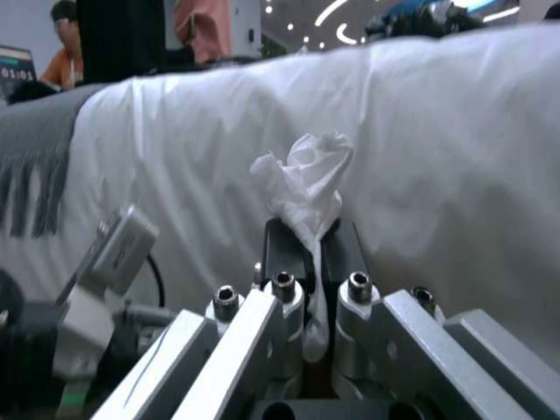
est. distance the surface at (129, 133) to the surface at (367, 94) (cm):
29.2
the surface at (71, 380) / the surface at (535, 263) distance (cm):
30.9
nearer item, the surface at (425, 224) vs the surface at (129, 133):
surface at (425, 224)
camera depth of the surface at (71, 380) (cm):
18.3
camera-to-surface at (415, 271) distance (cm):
21.8
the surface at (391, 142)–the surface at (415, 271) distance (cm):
7.8
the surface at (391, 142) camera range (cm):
22.7
